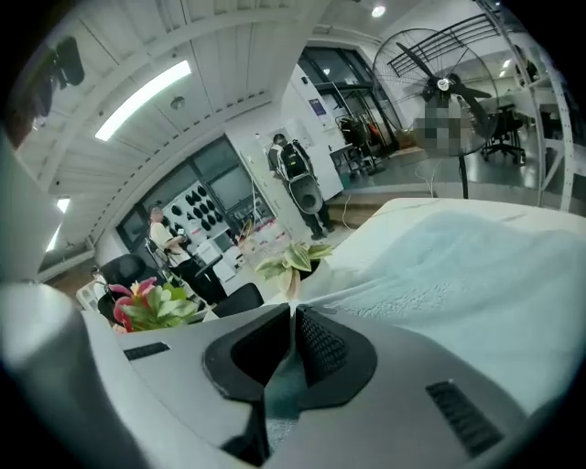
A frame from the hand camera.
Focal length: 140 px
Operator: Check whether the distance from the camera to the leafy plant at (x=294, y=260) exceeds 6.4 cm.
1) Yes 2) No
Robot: 1
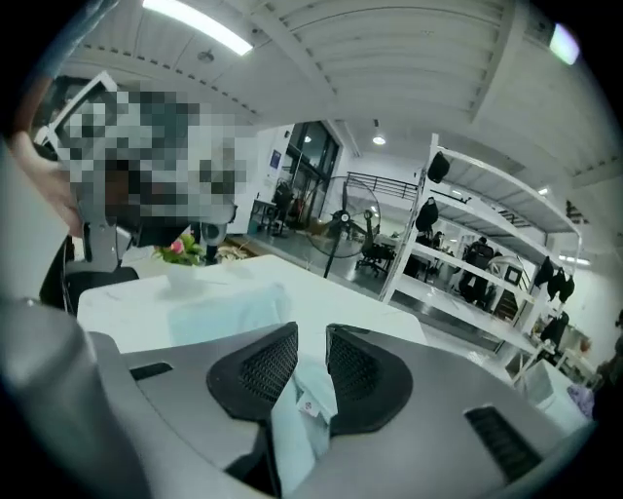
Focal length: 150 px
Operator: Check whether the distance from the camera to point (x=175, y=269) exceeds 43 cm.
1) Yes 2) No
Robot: 2
